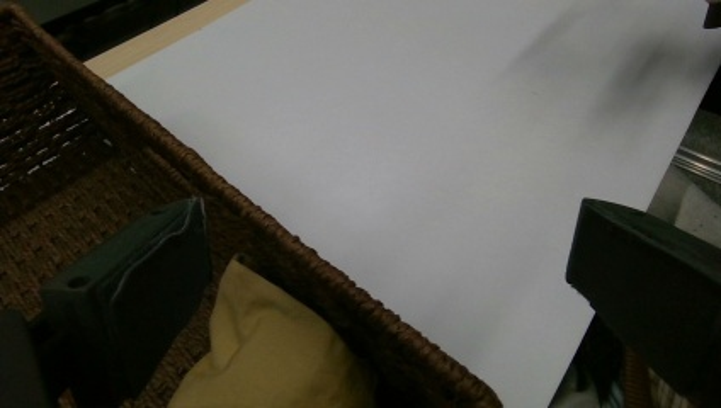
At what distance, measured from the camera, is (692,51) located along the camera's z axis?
0.37 m

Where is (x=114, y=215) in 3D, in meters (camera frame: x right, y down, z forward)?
(-0.192, 0.008, 0.286)

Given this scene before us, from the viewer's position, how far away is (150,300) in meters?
0.07

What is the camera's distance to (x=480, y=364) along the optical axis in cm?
21.3

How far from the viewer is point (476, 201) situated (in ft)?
0.92

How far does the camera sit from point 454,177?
0.29 metres

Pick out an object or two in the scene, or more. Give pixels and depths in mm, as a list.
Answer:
- pouch [272, 357]: 131 mm

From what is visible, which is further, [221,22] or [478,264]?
[221,22]

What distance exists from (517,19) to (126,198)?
17.57 inches

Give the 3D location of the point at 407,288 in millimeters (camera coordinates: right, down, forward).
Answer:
(31, 55, 243)

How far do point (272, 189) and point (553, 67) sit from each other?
0.30 m

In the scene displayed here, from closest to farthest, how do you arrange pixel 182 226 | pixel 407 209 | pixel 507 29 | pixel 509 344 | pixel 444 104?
pixel 182 226
pixel 509 344
pixel 407 209
pixel 444 104
pixel 507 29

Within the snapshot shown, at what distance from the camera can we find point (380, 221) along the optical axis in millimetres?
274

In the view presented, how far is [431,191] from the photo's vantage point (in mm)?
289

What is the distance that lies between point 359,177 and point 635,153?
0.746 ft

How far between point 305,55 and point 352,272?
267 millimetres

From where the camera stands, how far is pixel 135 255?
0.212 feet

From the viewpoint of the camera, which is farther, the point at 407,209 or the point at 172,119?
the point at 172,119
